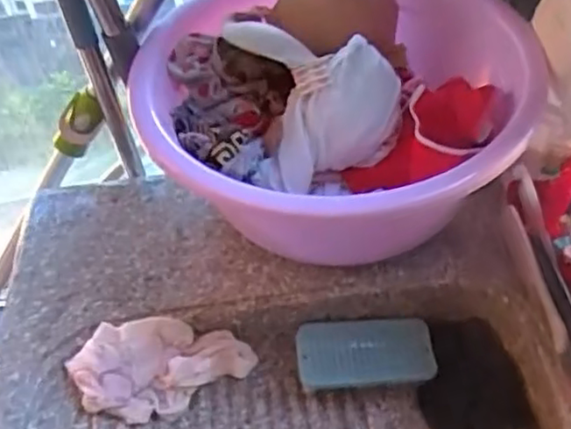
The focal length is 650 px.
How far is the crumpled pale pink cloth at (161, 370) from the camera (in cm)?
61.5
